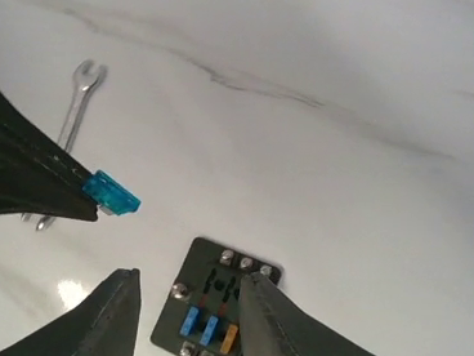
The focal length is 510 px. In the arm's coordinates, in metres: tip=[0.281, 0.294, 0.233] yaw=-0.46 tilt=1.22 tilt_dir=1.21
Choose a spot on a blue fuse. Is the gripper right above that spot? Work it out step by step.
Blue fuse: at (213, 320)
Spot straight below the gripper: (279, 343)
Offset right in the picture: about -0.039 m
Offset up in the picture: about 0.014 m
Picture right, in the arm's axes = (cos(yaw), sin(yaw)) = (cos(-0.46), sin(-0.46)) = (0.896, -0.444)
Picture up, in the arm's axes = (-sin(yaw), cos(yaw)) = (0.444, 0.896)
Move = offset right * picture right + offset up * picture up = -0.039 * (0.896, -0.444) + 0.014 * (0.444, 0.896) = (-0.029, 0.030) m
Target = tip + move = (0.281, 0.294) + (-0.029, 0.030) = (0.252, 0.324) m
Length of the move = sqrt((-0.029)^2 + 0.030^2) = 0.042 m
Lined up (within 0.02 m)? 0.042 >= 0.02, so no
